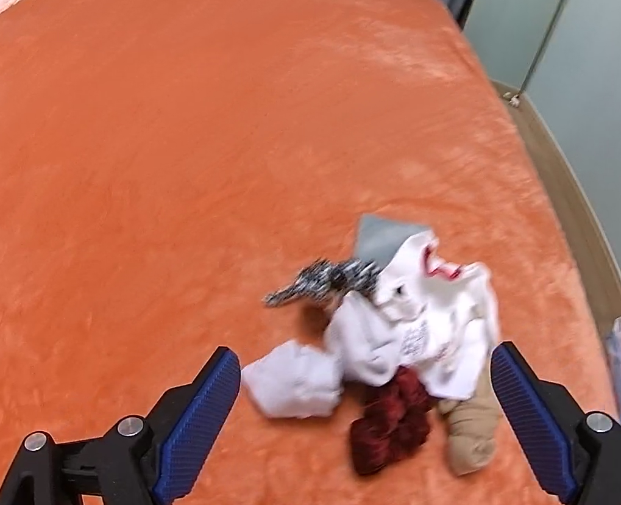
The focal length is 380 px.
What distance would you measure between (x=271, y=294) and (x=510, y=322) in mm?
234

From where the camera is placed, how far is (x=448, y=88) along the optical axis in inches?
24.22

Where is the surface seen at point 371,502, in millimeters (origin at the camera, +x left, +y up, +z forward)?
(-37, -179, 223)

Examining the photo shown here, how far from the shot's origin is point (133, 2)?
688 mm

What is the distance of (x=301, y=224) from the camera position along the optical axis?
1.207 feet

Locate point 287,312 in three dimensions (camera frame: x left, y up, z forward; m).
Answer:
(0.020, -0.050, 0.310)

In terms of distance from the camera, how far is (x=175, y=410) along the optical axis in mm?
83

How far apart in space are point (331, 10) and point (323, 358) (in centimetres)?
84.4

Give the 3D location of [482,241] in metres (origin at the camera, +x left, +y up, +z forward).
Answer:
(-0.194, 0.012, 0.393)

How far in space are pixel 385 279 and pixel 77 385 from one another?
26.1 centimetres

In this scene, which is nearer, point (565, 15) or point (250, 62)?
point (250, 62)

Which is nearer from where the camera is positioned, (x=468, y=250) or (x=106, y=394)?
(x=106, y=394)

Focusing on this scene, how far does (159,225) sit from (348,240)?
0.185 m

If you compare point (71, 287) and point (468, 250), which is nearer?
point (71, 287)

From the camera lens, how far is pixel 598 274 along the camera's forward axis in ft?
3.596

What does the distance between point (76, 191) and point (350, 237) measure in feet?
0.983

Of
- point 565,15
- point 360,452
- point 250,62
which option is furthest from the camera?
point 565,15

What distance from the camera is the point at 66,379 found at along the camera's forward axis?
23.7 cm

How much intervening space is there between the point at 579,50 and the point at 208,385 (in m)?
2.030

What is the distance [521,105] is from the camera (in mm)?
1760

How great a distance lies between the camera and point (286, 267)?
336mm

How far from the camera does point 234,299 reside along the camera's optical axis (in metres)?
0.309

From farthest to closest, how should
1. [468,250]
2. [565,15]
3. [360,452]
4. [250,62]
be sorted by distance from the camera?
[565,15], [250,62], [468,250], [360,452]
